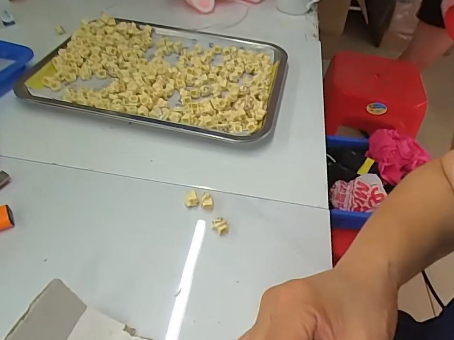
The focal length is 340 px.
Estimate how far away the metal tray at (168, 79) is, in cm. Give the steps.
Opposite edges: (22, 75), (275, 125)
Real size ≈ 38.7 cm
Size in the image = √((275 − 22)² + (125 − 75)²) = 258 px
Distance from the camera = focal length × real size ÷ size in the image = 340 × 38.7 ÷ 258 = 51.0 cm
